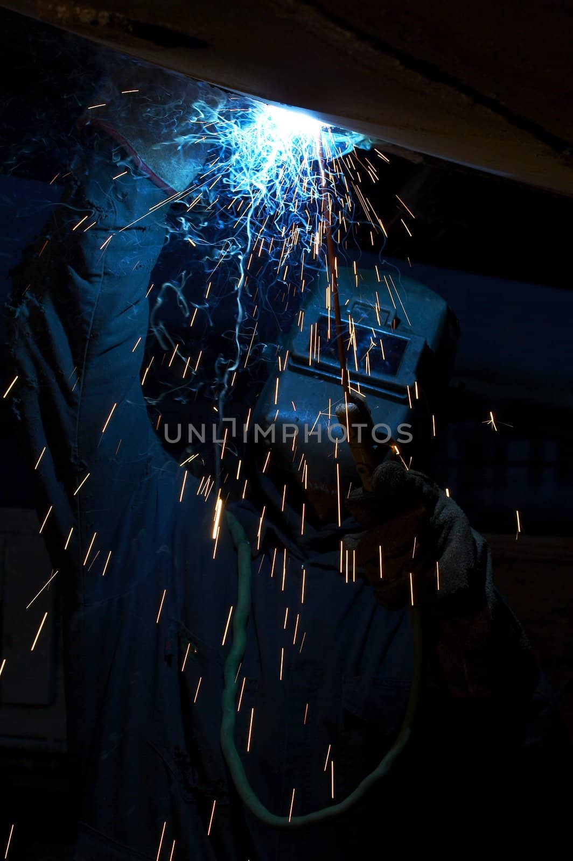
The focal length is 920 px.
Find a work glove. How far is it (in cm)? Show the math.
Position in the image: (433, 572)
Endpoints: (373, 471), (495, 683)
Size in the image = √((495 − 373)² + (683 − 471)²) = 245 px
Actual size ≈ 26.2 cm
Distance = focal length × actual size ÷ size in the image = 920 × 26.2 ÷ 245 = 98.4 cm
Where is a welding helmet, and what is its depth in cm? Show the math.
Position in the image: (377, 372)
Endpoints: (282, 489), (420, 284)
Size in the image = √((420 − 282)² + (489 − 284)²) = 247 px
Actual size ≈ 33.2 cm
Distance = focal length × actual size ÷ size in the image = 920 × 33.2 ÷ 247 = 123.7 cm
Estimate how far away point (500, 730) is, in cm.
105.2
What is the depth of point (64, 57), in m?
1.184
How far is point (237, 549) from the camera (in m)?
1.155
